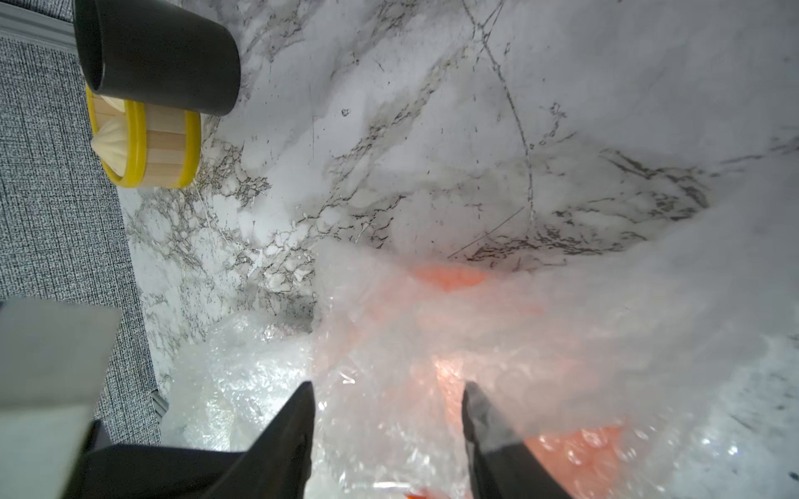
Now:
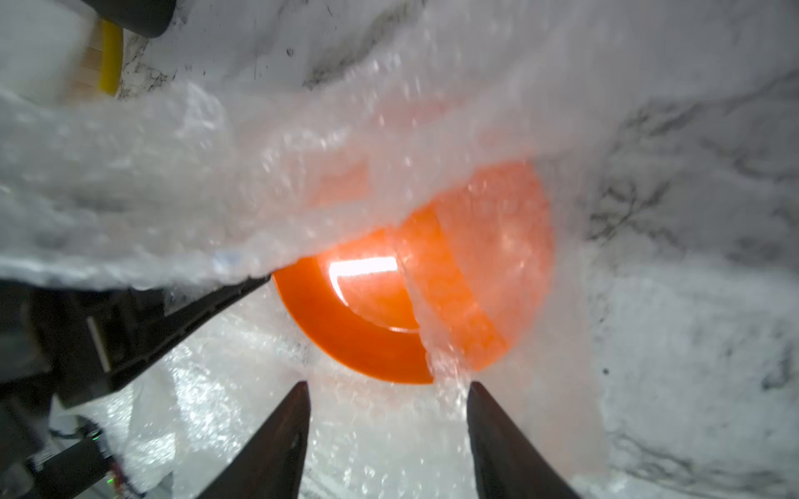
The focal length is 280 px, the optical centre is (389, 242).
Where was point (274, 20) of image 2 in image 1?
[327, 84]
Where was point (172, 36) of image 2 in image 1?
[239, 111]
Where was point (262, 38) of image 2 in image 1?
[317, 103]
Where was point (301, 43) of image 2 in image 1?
[355, 102]
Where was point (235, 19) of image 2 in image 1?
[291, 89]
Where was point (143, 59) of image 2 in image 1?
[217, 134]
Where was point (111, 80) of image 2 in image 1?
[193, 157]
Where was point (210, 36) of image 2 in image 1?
[271, 107]
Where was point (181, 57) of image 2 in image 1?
[247, 129]
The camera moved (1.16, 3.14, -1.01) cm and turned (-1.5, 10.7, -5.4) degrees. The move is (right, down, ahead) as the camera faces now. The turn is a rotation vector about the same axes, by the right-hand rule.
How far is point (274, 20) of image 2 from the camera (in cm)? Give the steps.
Match in image 1: (327, 84)
Lens distortion: small, but non-square pixels can throw off triangulation
Estimated depth ≈ 21.1 cm
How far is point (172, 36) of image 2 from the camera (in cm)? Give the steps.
Match in image 1: (239, 111)
Lens distortion: small, but non-square pixels can throw off triangulation
Estimated depth ≈ 26.0 cm
